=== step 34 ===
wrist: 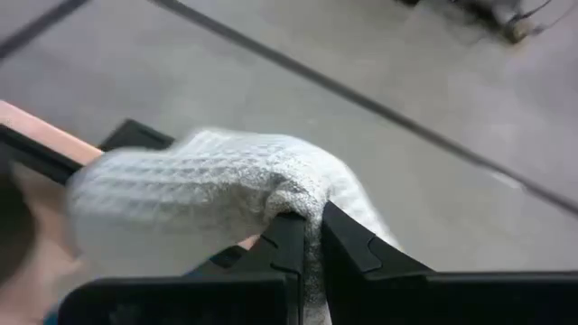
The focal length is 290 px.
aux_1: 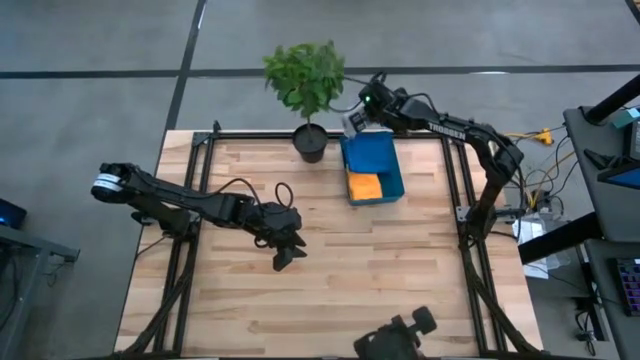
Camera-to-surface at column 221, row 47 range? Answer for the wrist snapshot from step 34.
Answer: about 1.55 meters
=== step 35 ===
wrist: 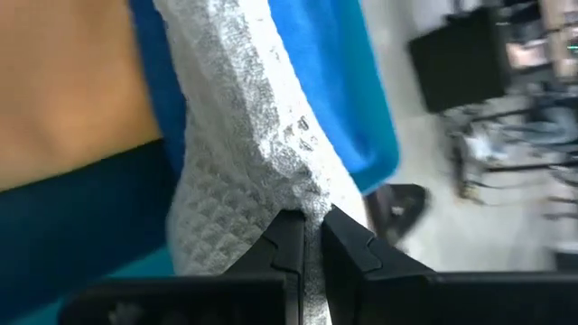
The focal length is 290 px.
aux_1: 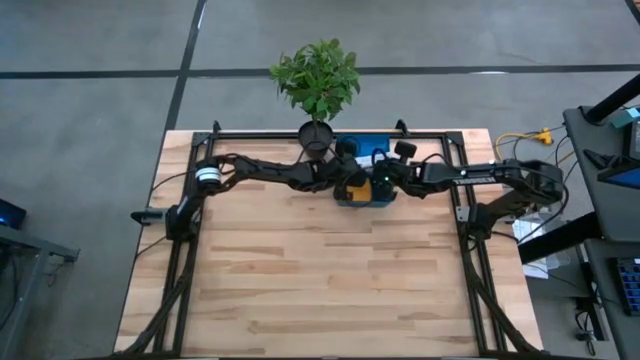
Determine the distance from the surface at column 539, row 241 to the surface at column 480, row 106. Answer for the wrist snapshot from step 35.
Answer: about 2.33 meters
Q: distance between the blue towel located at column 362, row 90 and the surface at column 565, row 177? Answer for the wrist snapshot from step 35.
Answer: about 3.79 meters
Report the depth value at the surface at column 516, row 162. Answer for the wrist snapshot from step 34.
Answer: about 1.64 meters
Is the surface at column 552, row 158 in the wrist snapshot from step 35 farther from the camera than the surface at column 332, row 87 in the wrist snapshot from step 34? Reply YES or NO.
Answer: YES
